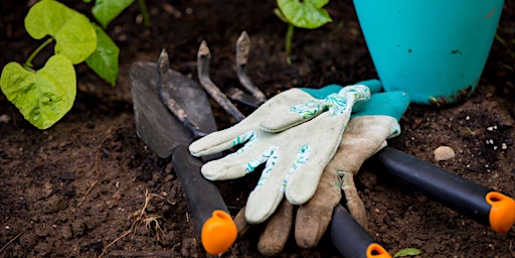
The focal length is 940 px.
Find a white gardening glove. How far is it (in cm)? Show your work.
Position in the image: (282, 146)
Edge pixels: (207, 178), (374, 82)
Size in pixels = √((374 − 207)² + (178 − 82)²) = 193 px
Real size ≈ 21.9 cm
Depth = focal length × real size / size in pixels = 940 × 21.9 / 193 = 106.7 cm
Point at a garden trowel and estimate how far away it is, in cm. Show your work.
Position in the image: (178, 140)
Edge pixels: (150, 63), (224, 251)
Size in pixels = √((224 − 150)² + (251 − 63)²) = 202 px
Real size ≈ 24.7 cm
Depth = focal length × real size / size in pixels = 940 × 24.7 / 202 = 114.9 cm
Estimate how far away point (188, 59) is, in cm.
137.9
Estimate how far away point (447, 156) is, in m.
1.132
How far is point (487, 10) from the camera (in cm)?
112.9
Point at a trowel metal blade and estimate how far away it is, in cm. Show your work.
Position in the image: (158, 114)
Edge pixels: (133, 63), (190, 142)
Size in pixels = √((190 − 133)² + (142 − 63)²) = 97 px
Real size ≈ 12.3 cm
Depth = focal length × real size / size in pixels = 940 × 12.3 / 97 = 119.2 cm
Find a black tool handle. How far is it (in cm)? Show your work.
Position in the image: (204, 204)
Edge pixels: (178, 146), (225, 250)
Size in pixels = √((225 − 178)² + (250 − 146)²) = 114 px
Real size ≈ 11.9 cm
Depth = focal length × real size / size in pixels = 940 × 11.9 / 114 = 98.1 cm
